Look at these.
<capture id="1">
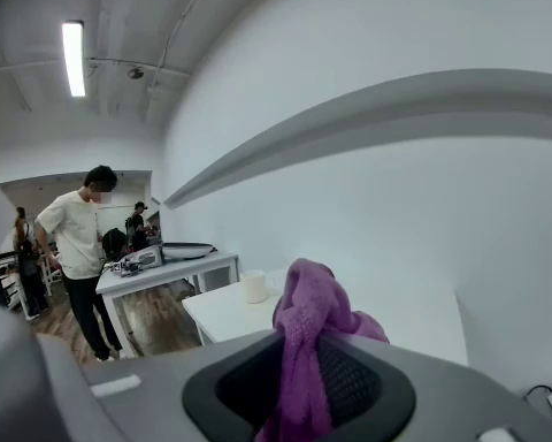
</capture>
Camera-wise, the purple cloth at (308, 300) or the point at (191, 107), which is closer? purple cloth at (308, 300)
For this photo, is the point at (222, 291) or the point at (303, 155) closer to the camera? point at (222, 291)
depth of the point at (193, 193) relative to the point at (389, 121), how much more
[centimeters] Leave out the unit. 146.9
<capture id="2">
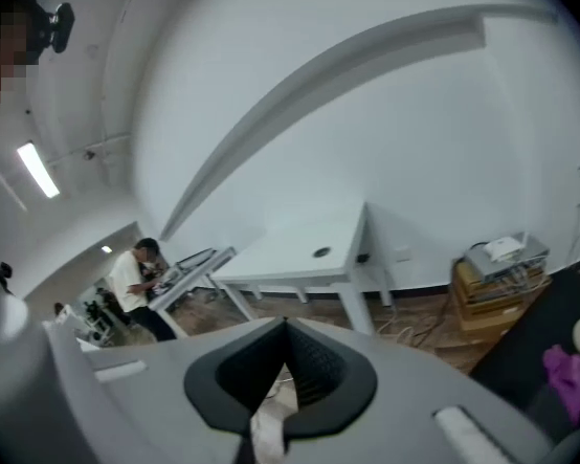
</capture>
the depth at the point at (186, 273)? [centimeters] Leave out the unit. 135.6
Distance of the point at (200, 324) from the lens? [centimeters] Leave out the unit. 178.1
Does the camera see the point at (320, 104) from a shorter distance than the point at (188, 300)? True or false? true
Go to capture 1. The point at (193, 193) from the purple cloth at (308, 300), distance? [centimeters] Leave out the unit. 219.4
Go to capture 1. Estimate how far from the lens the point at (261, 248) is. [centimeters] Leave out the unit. 113.3
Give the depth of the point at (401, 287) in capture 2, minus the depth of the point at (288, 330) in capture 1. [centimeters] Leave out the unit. 79.2
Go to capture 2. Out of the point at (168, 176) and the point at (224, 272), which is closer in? point at (224, 272)
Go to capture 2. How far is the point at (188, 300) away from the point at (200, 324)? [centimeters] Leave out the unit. 129.6
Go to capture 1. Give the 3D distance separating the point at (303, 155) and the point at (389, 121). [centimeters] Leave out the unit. 43.4
